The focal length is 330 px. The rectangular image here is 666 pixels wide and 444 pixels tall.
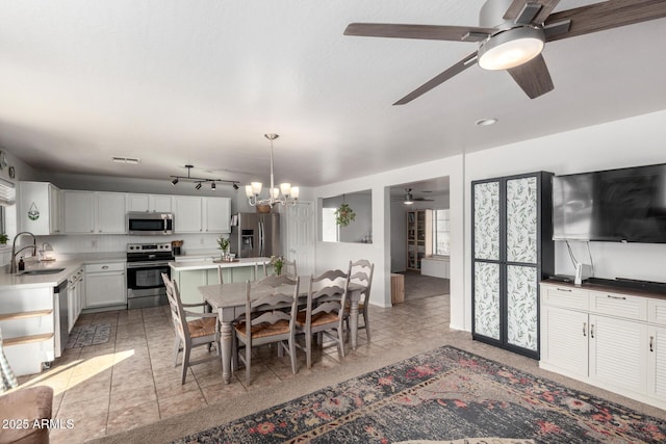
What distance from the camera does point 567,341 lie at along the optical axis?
314 cm

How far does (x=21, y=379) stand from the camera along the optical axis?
3.19m

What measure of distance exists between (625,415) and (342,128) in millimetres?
3327

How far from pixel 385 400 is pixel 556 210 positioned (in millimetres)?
2544

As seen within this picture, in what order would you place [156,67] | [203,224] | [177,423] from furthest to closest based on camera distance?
[203,224] → [177,423] → [156,67]

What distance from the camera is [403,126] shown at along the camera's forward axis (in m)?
3.23

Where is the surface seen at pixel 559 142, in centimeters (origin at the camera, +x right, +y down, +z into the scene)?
(247, -86, 357)

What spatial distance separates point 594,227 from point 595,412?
161 cm

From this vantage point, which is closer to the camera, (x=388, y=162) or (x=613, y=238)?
(x=613, y=238)

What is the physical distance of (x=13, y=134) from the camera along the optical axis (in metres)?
3.46

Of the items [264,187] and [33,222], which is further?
[264,187]

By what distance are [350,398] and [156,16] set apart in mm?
2925

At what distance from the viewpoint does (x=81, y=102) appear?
8.46ft

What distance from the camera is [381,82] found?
2.26 metres

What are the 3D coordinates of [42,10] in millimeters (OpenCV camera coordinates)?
(-1324, -961, 1486)

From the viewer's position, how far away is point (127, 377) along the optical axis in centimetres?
320

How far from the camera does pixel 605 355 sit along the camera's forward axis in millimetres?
2889

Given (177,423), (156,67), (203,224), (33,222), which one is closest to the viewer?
(156,67)

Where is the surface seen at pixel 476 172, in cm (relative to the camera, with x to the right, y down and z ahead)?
(193, -67, 439)

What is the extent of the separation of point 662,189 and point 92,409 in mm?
5064

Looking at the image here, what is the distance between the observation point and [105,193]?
5996 mm

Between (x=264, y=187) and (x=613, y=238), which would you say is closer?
(x=613, y=238)

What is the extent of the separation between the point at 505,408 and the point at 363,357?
1.47 metres
